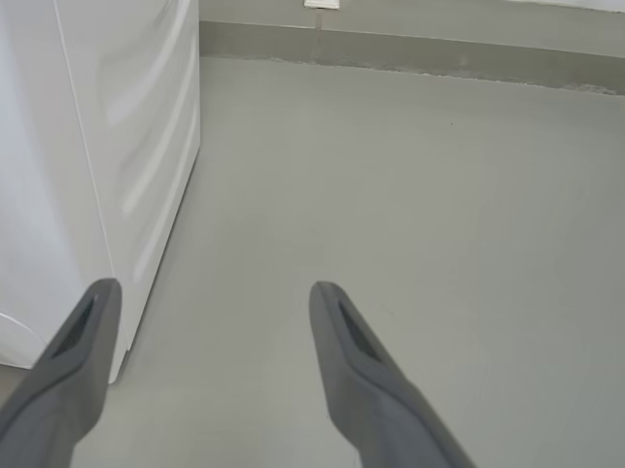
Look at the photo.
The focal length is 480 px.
closer one? the spot at pixel (174, 250) / the spot at pixel (466, 32) Answer: spot at pixel (174, 250)
Looking at this photo, would you say the spot at pixel (106, 100) is nearer to the camera than the spot at pixel (525, 138)? Answer: yes
Estimate the camera's range to the spot at pixel (10, 313). Give it in inches. Leave out the unit. Answer: 13.3
Is the spot at pixel (197, 137) further back in the scene than the spot at pixel (101, 186)? Answer: yes
